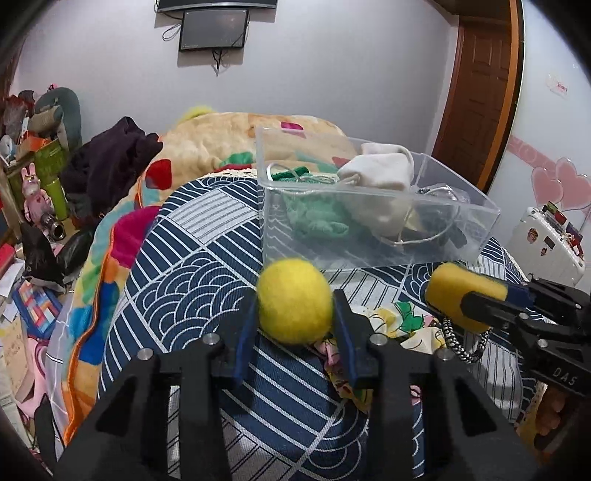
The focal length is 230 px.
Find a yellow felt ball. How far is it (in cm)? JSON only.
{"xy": [294, 293], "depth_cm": 10.6}
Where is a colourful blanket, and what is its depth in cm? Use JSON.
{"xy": [212, 141], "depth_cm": 59.5}
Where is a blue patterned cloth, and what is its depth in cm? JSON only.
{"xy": [288, 426], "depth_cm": 8.5}
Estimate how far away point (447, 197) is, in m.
0.19
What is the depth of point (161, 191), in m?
0.49
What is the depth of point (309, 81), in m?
1.29
